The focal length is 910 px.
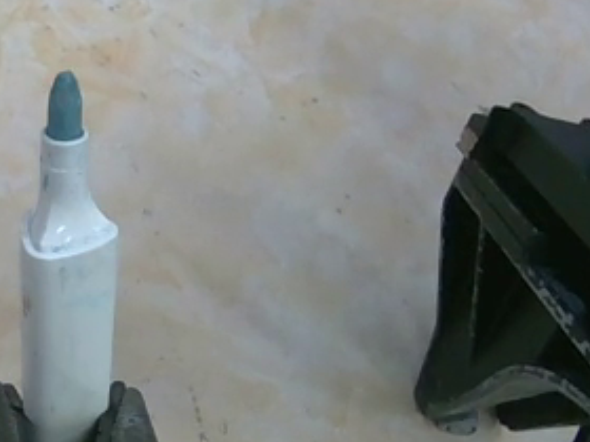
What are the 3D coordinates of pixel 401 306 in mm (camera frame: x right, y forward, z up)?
(34, 327, -29)

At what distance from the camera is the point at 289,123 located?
35.3cm

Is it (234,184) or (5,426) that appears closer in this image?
(5,426)

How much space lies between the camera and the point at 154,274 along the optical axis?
29.4 centimetres

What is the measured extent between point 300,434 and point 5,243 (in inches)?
4.31

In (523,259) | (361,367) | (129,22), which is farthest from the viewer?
(129,22)

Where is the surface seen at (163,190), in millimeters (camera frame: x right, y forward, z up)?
(-45, 314, 11)

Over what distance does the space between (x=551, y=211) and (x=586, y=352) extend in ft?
0.137

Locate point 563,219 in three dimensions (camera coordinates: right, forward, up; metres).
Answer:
(0.060, 0.232, 0.000)

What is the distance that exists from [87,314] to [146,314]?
0.579 ft

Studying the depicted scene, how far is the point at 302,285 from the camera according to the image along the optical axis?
31.5cm

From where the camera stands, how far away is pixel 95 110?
1.053 feet

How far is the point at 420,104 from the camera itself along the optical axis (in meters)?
0.386

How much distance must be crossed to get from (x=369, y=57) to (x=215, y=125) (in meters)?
0.082

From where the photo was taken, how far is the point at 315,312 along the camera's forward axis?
0.311m

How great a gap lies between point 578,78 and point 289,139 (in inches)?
5.88

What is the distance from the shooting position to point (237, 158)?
33.4 cm

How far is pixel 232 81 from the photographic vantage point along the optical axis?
1.162 ft

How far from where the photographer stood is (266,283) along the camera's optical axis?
12.17 inches

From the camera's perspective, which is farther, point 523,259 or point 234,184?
point 234,184

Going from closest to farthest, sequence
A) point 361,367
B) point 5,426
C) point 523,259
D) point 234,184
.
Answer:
point 5,426 → point 523,259 → point 361,367 → point 234,184

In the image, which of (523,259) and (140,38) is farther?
(140,38)

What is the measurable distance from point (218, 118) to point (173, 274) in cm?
7.1
